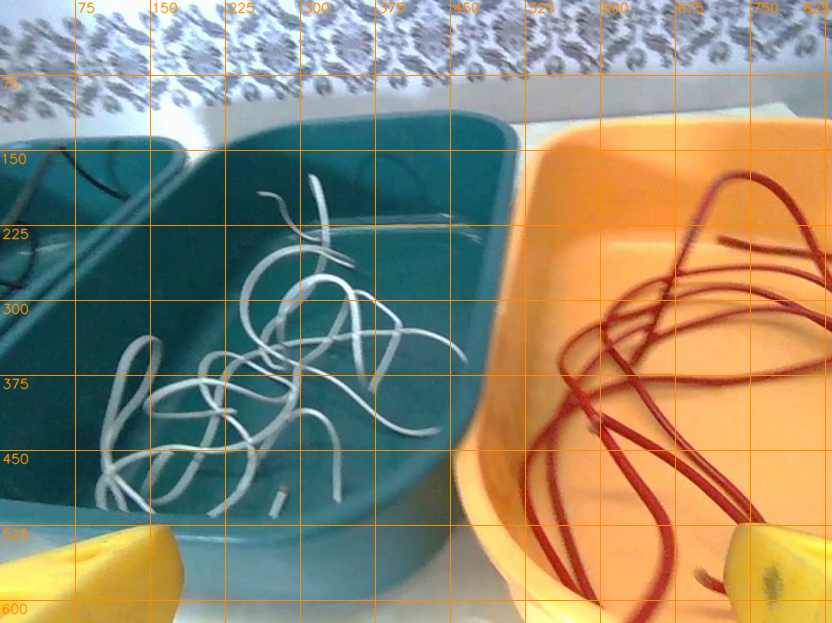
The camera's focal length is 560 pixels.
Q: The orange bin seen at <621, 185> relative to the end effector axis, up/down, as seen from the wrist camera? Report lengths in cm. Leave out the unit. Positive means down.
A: -2.3
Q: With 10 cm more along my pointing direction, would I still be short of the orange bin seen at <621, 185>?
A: yes
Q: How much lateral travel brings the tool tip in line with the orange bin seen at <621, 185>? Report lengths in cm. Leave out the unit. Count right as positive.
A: +8.6
